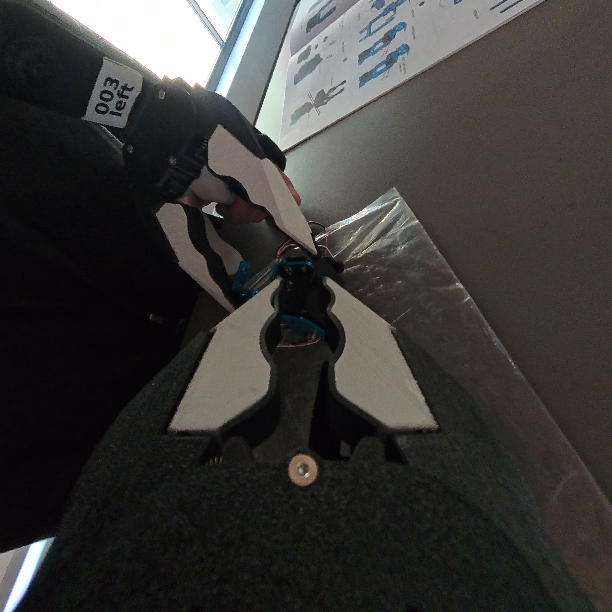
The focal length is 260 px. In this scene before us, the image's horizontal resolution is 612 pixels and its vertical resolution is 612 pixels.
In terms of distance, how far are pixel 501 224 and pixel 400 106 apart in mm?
159

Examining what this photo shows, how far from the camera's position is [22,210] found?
187mm

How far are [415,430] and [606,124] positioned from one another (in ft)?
0.67

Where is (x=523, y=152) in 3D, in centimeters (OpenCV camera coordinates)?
(13.5, -9.5, 15.9)

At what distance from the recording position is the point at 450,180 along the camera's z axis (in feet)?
0.59

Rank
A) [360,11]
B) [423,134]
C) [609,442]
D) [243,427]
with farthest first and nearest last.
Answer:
[360,11], [423,134], [609,442], [243,427]

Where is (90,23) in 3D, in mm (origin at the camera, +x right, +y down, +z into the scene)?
(-1310, -1722, 1563)

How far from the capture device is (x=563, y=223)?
0.14 meters

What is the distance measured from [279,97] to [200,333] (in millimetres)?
426

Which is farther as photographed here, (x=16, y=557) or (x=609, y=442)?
(x=16, y=557)

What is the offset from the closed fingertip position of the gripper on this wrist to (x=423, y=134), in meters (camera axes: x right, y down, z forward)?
(0.096, -0.123, 0.055)

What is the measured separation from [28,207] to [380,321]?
0.862ft

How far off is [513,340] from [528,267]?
41 millimetres

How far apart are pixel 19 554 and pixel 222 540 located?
230.4 cm

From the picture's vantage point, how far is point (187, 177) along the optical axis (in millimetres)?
181

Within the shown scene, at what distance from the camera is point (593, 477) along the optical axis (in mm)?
101

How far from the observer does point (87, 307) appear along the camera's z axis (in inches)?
8.69

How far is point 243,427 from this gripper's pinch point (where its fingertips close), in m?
0.10

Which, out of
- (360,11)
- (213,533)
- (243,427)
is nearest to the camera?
(213,533)

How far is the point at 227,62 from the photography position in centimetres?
224.0

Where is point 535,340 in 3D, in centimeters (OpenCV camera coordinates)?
(11.1, 1.7, 12.5)

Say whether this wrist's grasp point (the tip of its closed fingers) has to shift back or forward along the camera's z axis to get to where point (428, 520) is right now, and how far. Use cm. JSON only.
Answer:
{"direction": "back", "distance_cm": 10.7}

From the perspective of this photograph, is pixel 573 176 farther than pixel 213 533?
Yes

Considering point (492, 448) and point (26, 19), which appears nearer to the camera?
point (492, 448)

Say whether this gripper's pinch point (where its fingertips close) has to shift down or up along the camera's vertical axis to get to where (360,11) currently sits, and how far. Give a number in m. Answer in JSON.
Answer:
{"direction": "up", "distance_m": 0.352}

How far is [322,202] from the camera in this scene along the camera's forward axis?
246mm

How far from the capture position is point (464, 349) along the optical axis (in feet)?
0.46
